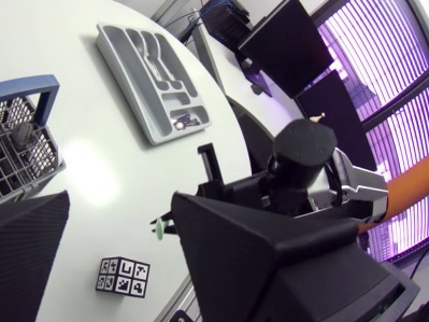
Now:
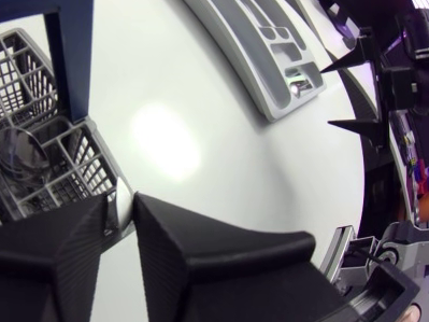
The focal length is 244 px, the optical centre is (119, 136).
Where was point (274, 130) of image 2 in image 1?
[157, 151]
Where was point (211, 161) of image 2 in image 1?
[107, 164]
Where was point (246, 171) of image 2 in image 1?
[132, 173]
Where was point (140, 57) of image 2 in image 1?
[69, 99]
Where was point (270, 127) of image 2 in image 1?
[153, 149]
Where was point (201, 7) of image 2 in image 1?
[115, 66]
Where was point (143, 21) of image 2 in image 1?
[74, 74]
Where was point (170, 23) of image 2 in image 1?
[92, 76]
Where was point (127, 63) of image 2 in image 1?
[60, 101]
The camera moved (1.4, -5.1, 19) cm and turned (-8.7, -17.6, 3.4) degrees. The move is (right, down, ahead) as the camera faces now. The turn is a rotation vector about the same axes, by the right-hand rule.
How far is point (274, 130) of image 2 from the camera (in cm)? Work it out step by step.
In image 1: (157, 151)
Lens distortion: too large to triangulate
Depth ≈ 33.2 cm
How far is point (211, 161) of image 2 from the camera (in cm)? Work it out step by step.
In image 1: (107, 164)
Lens distortion: too large to triangulate
Depth ≈ 28.2 cm
